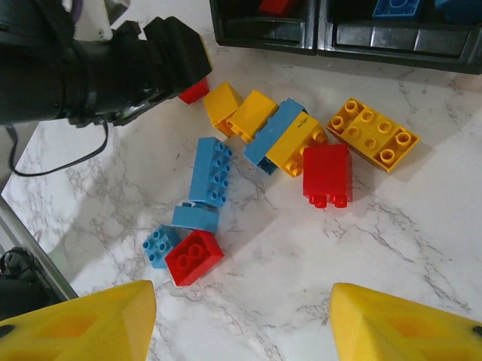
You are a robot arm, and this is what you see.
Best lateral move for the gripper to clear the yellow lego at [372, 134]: left.
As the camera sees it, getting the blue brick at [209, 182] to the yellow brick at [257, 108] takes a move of 4.4 cm to the right, 6.7 cm up and 0.9 cm back.
